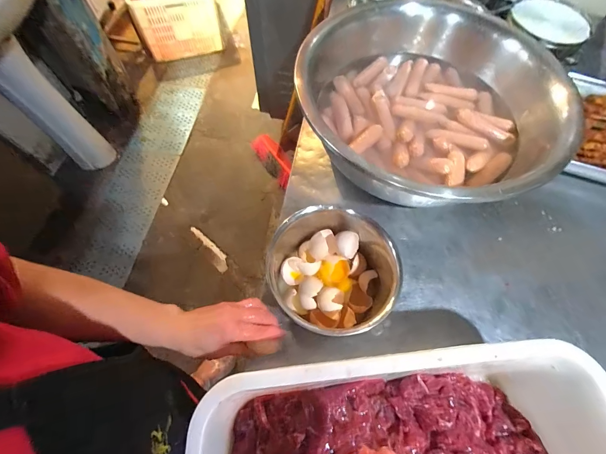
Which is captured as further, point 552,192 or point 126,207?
point 126,207

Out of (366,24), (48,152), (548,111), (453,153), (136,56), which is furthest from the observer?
(136,56)

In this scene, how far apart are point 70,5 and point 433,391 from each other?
1628mm

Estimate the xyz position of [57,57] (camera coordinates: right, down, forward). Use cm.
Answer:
(-97.6, -67.3, 116.0)

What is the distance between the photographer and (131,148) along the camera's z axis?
1.506 meters

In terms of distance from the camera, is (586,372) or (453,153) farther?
(453,153)

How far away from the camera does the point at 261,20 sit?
3.619 feet

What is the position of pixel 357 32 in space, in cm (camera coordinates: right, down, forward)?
(11.0, -39.4, 59.1)

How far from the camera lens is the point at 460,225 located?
54.8 centimetres

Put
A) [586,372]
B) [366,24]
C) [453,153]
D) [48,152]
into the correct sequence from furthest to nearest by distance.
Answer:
[48,152], [366,24], [453,153], [586,372]

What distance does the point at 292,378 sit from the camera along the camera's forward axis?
0.307 meters

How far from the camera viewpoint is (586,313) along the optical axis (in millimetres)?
487

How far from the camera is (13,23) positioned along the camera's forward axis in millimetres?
978

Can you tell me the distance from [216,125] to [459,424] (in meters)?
1.580

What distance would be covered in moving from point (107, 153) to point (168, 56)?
2.440ft

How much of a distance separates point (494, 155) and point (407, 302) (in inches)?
12.55

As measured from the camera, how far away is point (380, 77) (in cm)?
62.0

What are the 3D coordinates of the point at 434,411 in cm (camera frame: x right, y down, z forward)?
(16.3, 22.9, 36.1)

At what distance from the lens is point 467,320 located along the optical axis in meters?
0.467

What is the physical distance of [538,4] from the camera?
65.2cm

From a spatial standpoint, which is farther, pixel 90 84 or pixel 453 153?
pixel 90 84

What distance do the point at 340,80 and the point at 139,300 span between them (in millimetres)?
547

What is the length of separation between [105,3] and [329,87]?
1531mm
